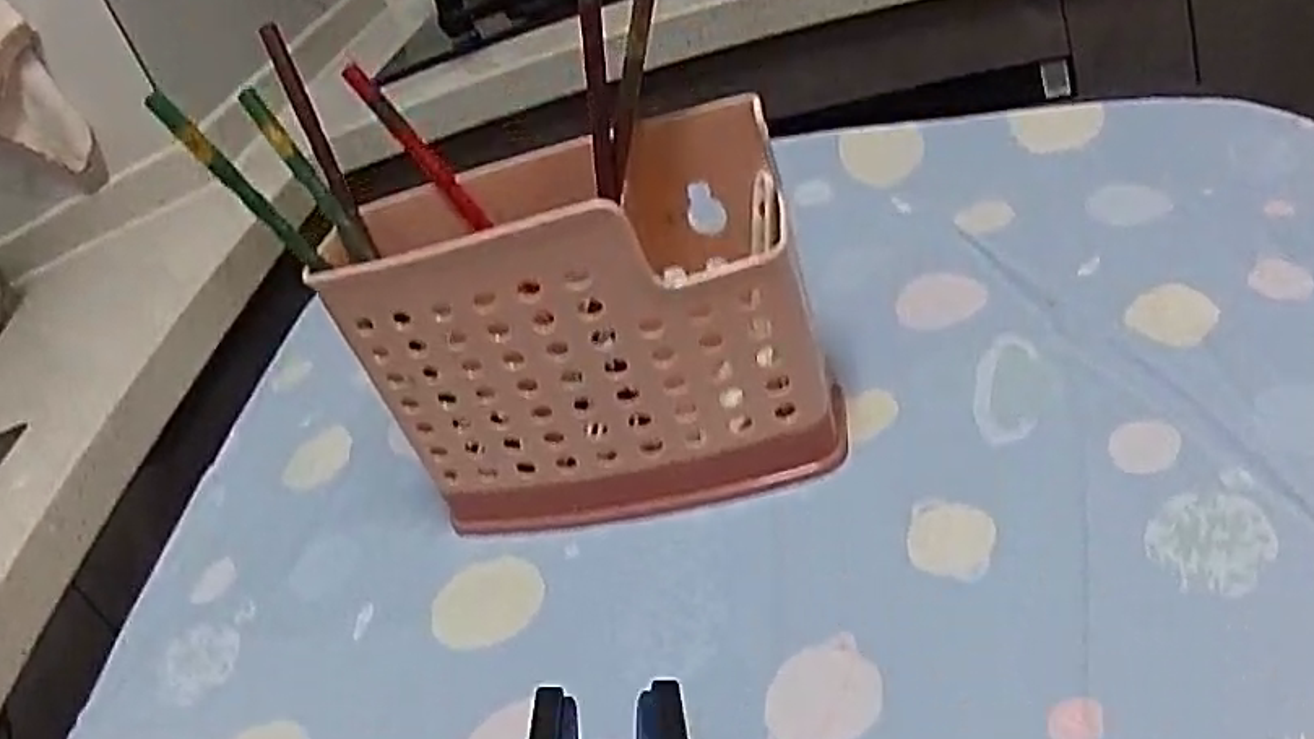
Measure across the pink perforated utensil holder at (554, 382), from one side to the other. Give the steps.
Real size ≈ 15.8 cm
Edge pixels: (524, 155), (623, 517)
Size in pixels = √((623 - 524)² + (517 - 155)²) = 375 px
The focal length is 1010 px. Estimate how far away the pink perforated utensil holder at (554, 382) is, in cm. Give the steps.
Distance from the camera = focal length · real size / size in pixels = 1010 · 15.8 / 375 = 42.6 cm
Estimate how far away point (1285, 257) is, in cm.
39.7
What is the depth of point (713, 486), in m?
0.420
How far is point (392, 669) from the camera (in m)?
0.413
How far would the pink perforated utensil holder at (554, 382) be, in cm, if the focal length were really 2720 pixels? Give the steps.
Distance from the camera = focal length · real size / size in pixels = 2720 · 15.8 / 375 = 114.6 cm
